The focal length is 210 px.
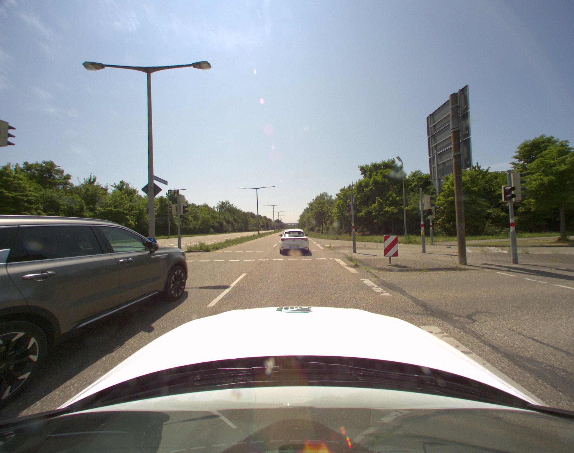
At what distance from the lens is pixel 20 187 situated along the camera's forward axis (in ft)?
80.3

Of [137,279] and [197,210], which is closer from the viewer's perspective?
[137,279]

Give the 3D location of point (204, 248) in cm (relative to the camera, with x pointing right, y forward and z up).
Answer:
(-584, 1446, -157)

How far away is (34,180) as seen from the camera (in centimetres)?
3092

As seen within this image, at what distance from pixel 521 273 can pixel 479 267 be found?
39.6 inches

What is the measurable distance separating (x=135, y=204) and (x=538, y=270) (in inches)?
1815

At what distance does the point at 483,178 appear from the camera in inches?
1154

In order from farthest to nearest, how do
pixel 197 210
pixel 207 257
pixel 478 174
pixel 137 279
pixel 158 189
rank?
pixel 197 210 > pixel 478 174 > pixel 207 257 > pixel 158 189 > pixel 137 279

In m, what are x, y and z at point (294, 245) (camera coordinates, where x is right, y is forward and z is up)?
(0.17, 11.58, -1.08)

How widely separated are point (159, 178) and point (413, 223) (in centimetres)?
3180

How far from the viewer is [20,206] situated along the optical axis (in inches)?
944

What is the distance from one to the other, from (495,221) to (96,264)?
3672cm

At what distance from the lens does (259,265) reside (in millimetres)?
8884

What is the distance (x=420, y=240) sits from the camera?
19309 mm

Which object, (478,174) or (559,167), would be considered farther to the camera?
(478,174)

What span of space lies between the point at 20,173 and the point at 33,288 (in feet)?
144

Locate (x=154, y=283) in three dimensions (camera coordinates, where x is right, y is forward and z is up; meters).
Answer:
(-2.51, 3.93, -1.06)

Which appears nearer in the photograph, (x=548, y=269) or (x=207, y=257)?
(x=548, y=269)

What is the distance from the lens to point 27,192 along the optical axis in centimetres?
2502

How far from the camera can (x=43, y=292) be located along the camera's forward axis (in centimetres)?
220

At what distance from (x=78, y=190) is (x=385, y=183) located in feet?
155

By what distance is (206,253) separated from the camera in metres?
13.3

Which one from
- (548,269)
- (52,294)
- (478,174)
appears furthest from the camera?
(478,174)
